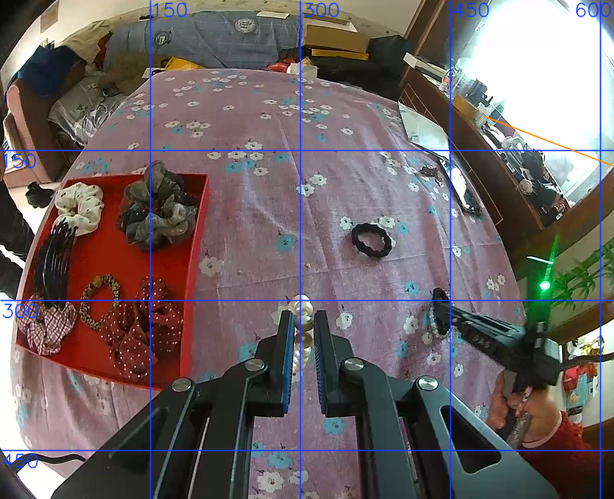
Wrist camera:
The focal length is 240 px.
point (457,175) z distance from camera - 48.3 cm
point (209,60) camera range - 104.1 cm
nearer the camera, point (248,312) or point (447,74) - Point (248,312)
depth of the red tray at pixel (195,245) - 22.1 cm
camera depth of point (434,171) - 45.5 cm
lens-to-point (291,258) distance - 26.9 cm
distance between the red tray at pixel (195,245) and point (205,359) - 11.2 cm
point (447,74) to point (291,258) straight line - 105.2 cm
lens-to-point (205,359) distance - 19.2 cm
